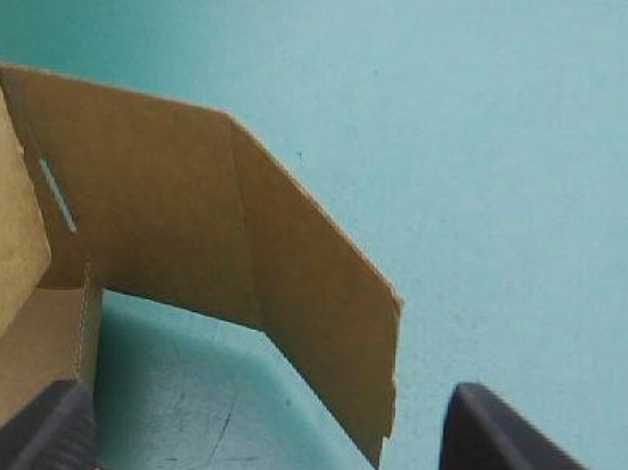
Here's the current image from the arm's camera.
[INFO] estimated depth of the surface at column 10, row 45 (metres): 0.565
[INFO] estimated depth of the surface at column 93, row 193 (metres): 0.386
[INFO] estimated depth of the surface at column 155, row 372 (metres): 0.468
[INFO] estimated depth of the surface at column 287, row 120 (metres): 0.550
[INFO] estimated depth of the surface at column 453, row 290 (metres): 0.502
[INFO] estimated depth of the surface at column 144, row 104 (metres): 0.322
